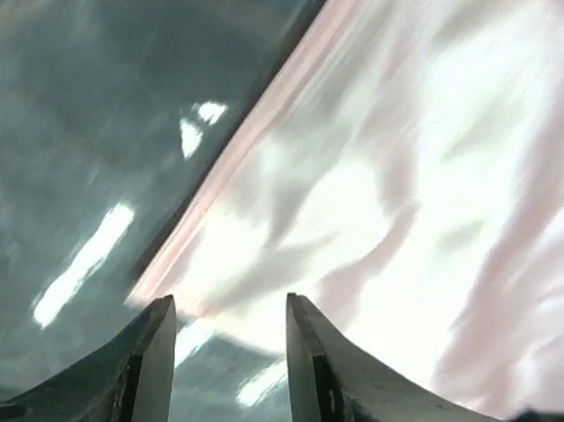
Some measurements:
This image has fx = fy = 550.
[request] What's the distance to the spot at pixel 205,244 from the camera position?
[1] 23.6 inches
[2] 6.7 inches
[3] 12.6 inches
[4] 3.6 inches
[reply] 2
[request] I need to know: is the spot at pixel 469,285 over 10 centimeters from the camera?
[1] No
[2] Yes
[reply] 2
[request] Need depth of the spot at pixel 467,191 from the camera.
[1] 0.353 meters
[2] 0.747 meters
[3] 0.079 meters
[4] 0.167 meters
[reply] 4
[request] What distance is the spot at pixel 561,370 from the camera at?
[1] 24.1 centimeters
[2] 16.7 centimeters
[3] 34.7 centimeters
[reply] 1
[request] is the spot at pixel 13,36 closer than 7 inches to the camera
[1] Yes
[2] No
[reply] 1
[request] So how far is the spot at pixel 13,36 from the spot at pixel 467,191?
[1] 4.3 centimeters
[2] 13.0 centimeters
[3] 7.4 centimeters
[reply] 2
